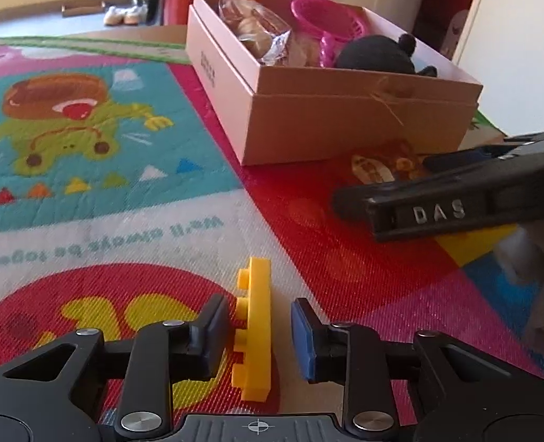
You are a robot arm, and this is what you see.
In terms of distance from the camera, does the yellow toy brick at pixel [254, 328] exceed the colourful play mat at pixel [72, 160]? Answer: No
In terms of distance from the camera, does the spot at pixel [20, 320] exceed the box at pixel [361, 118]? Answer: No
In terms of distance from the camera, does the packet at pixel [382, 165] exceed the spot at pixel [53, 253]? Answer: Yes
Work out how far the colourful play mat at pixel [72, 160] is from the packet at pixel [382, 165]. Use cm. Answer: 19.9 centimeters
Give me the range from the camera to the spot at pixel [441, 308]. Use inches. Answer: 7.3 inches
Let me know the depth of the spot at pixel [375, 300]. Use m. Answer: 0.184 meters
